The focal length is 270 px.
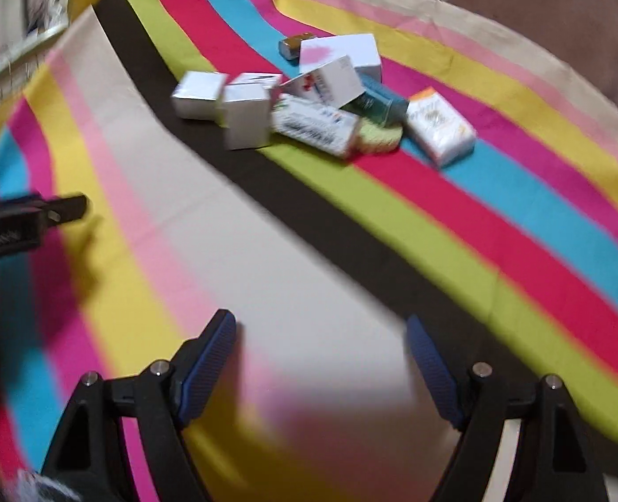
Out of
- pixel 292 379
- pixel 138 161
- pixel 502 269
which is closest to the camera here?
pixel 292 379

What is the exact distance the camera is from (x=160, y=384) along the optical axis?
0.07 m

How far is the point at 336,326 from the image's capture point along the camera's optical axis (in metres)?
0.13

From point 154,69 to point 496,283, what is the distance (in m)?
0.38

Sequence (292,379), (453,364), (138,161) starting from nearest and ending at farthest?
(453,364) < (292,379) < (138,161)

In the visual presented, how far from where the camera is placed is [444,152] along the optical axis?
208mm

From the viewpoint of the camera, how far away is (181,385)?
7.0cm

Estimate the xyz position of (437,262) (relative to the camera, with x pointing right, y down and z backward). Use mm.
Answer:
(80, 7, -158)

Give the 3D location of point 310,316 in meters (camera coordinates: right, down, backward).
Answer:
(0.001, 0.033, -0.134)

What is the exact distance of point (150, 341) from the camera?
11.7 cm

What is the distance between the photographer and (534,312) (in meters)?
0.14

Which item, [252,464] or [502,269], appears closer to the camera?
[252,464]

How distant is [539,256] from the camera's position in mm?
158

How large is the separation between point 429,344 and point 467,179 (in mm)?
174

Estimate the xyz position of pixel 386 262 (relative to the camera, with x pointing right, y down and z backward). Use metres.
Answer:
(0.046, 0.007, -0.156)

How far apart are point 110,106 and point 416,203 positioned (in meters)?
0.33

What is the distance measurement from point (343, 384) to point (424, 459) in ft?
0.19

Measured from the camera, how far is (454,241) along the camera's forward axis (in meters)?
0.17

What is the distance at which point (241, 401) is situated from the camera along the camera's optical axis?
10.7 cm

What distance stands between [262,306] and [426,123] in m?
0.21

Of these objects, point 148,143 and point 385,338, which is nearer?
point 385,338

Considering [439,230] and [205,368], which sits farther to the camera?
[439,230]

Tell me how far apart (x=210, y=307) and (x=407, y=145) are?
21.6cm
